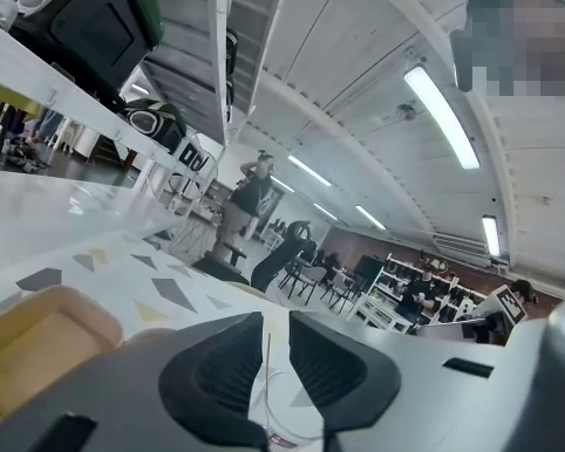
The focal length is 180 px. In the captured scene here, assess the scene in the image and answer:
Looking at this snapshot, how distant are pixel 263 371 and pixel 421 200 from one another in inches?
159.14

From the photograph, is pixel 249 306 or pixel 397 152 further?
pixel 397 152

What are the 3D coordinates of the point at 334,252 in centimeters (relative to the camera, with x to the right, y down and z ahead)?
(142.0, 71.9, 472.0)

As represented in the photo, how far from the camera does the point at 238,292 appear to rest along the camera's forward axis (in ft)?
1.708

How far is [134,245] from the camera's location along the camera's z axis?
385mm

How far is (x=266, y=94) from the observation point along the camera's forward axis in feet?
8.688

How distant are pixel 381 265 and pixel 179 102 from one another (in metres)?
5.169

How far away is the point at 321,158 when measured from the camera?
3.885 metres

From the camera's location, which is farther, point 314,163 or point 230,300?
point 314,163

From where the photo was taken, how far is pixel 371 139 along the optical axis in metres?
2.485

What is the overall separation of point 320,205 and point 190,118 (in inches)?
152.48

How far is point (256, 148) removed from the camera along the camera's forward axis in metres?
4.938

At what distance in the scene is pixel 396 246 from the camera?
441.0 cm

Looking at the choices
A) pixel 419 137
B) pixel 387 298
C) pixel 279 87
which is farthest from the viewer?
pixel 387 298

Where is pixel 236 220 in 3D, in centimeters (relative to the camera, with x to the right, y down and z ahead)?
(-58.4, -6.6, 218.5)

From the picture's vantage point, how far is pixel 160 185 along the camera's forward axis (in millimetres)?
1586

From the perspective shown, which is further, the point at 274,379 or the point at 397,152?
the point at 397,152

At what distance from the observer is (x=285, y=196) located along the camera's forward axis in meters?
4.703

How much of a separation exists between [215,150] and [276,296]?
423.8 cm

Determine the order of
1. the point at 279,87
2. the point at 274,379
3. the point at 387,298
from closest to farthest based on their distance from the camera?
the point at 274,379
the point at 279,87
the point at 387,298

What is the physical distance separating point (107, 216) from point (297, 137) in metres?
3.703

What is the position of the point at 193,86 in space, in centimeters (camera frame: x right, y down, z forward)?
(-46.8, -75.7, 73.6)

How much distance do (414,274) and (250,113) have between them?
461.6cm
